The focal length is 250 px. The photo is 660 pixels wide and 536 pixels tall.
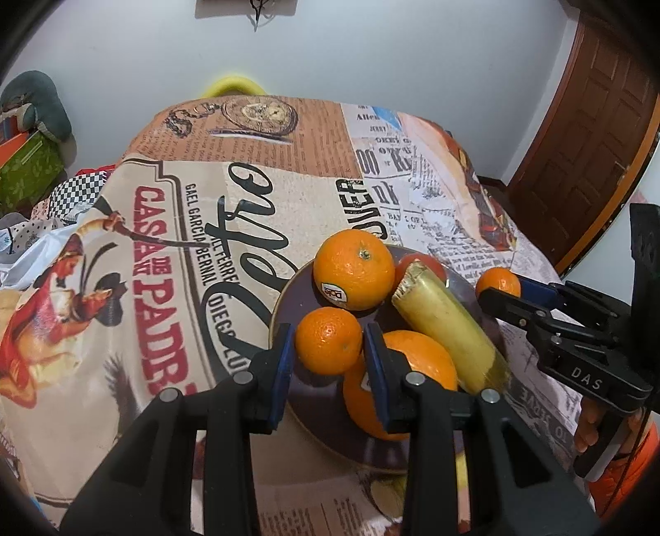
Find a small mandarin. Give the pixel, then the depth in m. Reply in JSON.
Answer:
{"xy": [328, 340], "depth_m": 0.110}

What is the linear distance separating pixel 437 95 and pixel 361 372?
1.506 m

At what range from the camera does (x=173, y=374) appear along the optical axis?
136 mm

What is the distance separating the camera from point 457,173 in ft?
1.166

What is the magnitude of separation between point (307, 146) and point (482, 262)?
29.7 centimetres

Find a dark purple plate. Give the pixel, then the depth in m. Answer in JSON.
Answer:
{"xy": [296, 284], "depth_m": 0.191}

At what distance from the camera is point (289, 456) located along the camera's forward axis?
121 millimetres

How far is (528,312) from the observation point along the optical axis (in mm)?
118

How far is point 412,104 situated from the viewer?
1.120 meters

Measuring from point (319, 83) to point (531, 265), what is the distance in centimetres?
111.5

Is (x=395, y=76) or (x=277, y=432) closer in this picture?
(x=277, y=432)

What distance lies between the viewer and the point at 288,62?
0.821 metres

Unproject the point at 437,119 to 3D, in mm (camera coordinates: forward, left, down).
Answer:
(1223, -633, -868)

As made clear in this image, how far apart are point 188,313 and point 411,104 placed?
4.661 ft

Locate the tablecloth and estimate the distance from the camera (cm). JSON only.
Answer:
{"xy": [173, 231], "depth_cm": 22.0}

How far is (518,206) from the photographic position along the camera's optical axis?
5.356 ft

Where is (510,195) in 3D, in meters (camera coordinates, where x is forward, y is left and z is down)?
(1.699, -1.520, -0.596)

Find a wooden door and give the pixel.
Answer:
(585, 135)

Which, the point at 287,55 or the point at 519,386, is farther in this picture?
the point at 287,55

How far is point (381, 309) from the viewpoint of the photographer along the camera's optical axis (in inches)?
7.76

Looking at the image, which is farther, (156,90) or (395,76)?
(395,76)
